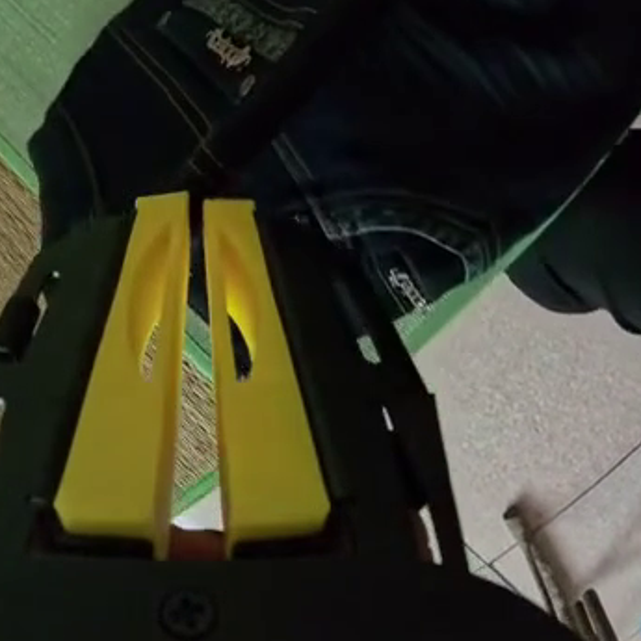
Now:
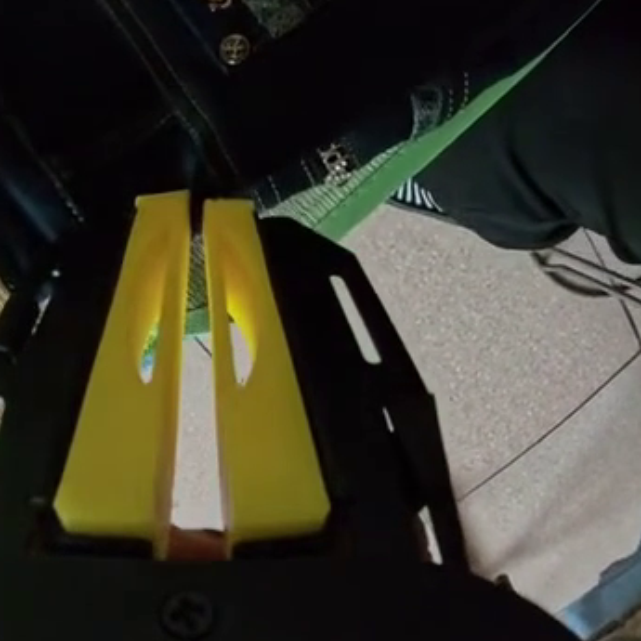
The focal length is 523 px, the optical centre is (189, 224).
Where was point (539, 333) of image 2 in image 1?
[613, 366]
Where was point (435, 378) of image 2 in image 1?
[519, 410]
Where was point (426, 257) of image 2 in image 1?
[506, 308]
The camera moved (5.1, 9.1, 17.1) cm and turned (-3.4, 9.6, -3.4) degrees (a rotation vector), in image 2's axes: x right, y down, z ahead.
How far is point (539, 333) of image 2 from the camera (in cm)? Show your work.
Match in image 1: (613, 366)
Lens distortion: too large to triangulate
Depth ~ 96.7 cm
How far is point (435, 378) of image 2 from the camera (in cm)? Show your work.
Match in image 1: (519, 410)
Lens distortion: too large to triangulate
Depth ~ 100.7 cm
